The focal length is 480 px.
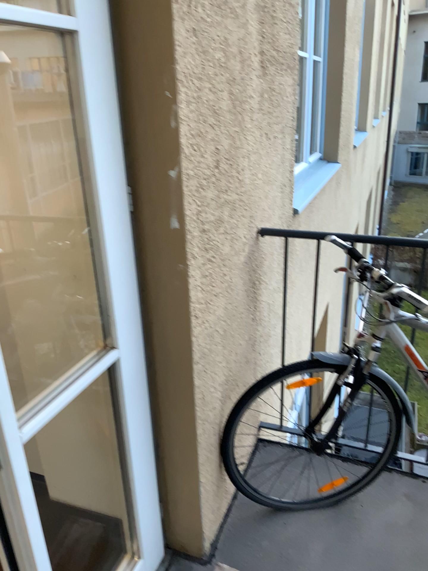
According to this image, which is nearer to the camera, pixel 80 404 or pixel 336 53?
pixel 80 404

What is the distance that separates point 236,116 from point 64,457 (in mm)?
1490

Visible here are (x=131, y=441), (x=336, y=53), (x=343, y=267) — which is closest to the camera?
(x=131, y=441)

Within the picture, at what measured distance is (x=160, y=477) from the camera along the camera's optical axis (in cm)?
164

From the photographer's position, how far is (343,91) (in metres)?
4.14

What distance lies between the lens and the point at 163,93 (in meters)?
1.17

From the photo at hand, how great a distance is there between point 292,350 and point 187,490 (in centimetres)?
161

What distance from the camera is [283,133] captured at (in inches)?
92.1

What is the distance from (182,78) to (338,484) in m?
1.65

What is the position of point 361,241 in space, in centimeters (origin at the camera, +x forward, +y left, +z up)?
(180, -56, 15)

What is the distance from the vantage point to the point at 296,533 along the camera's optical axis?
1.77m

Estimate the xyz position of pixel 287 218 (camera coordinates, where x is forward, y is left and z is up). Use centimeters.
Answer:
(257, -40, 33)

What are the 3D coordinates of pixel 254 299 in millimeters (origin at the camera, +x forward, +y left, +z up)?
(2041, -176, -84)

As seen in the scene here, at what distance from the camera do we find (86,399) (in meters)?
1.72

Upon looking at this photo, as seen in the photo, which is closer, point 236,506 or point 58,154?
point 58,154

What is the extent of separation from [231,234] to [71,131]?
76 centimetres

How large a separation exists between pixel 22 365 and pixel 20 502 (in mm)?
838

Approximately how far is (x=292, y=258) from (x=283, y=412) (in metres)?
1.01

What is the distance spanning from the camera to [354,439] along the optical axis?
210 centimetres

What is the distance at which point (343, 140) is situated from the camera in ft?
14.0

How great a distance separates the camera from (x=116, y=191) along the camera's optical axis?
1210 millimetres

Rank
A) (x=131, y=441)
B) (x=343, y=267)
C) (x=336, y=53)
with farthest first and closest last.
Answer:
(x=336, y=53) → (x=343, y=267) → (x=131, y=441)

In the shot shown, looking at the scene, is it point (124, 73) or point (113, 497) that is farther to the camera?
point (113, 497)
